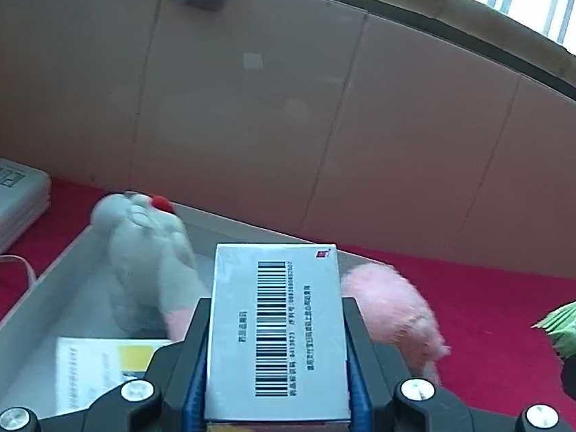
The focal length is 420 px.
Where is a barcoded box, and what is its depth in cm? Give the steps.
Pixel: (275, 321)
Endpoints: (209, 341), (345, 341)
Apparent span = 345 - 209 = 136 px
Real span ≈ 3.1 cm
Depth = focal length * real span / apparent span = 420 * 3.1 / 136 = 9.6 cm
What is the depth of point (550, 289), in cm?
48.6
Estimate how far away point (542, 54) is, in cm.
42.4
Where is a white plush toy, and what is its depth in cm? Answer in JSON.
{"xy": [157, 290], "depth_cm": 22.0}
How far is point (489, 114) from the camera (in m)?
0.414
